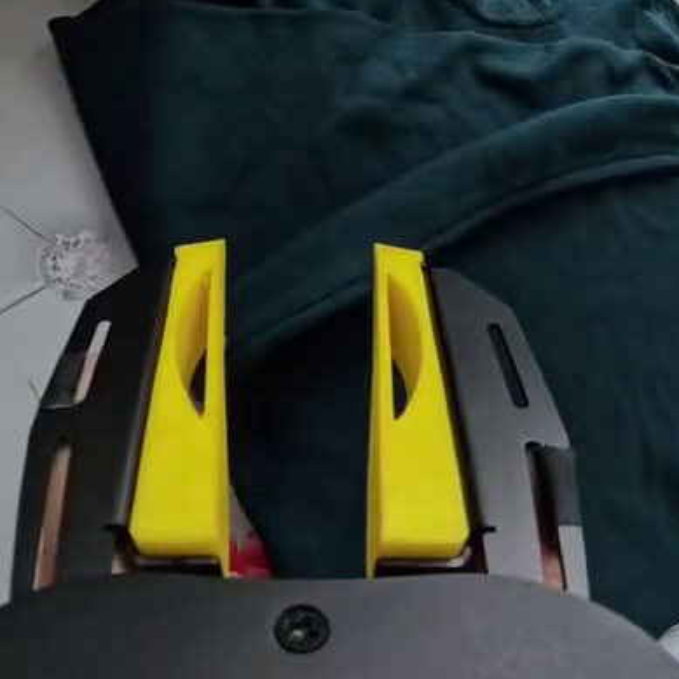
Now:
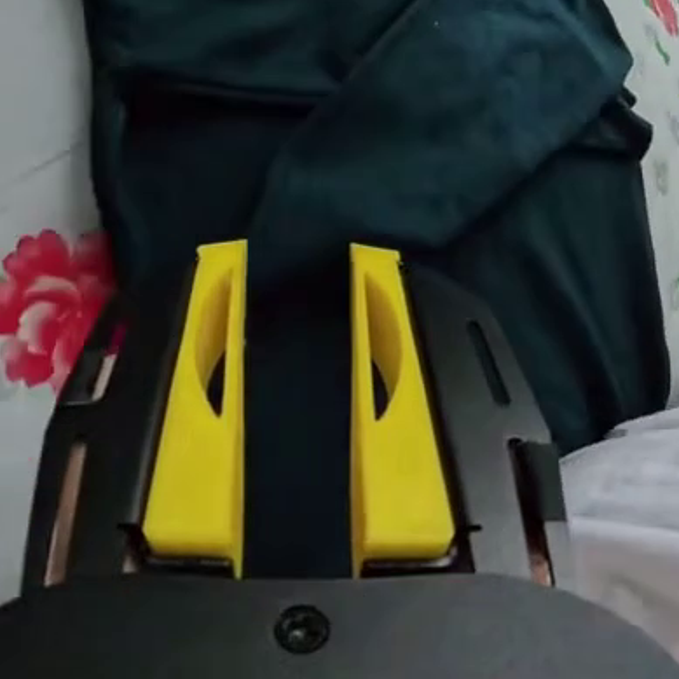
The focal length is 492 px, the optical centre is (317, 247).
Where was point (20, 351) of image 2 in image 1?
hidden
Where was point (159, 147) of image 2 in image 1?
[331, 443]
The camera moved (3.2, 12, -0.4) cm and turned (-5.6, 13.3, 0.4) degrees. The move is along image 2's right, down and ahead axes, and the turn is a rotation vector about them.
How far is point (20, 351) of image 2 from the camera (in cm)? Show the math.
Same point in image 1: hidden, so can't triangulate
Depth ≈ 19.4 cm
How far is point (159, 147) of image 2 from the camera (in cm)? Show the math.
Same point in image 1: (331, 443)
Lens distortion: too large to triangulate
Depth ≈ 23.1 cm
